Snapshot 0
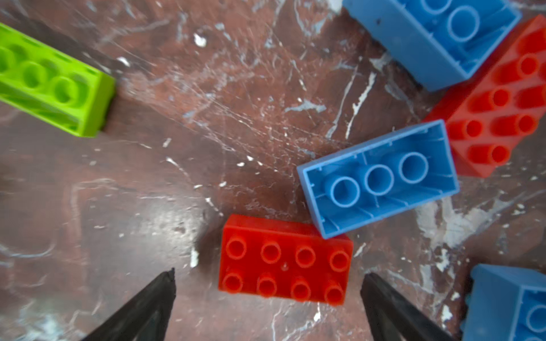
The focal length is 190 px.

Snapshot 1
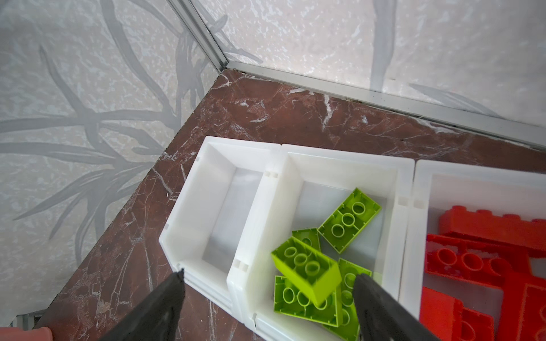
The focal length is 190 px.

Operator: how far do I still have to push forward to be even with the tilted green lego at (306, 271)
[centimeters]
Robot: The approach depth from the fingertips to the tilted green lego at (306, 271) is about 4.8 cm.
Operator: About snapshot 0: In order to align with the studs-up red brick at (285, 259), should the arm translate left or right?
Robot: Horizontally, the studs-up red brick at (285, 259) is offset from the gripper to the right.
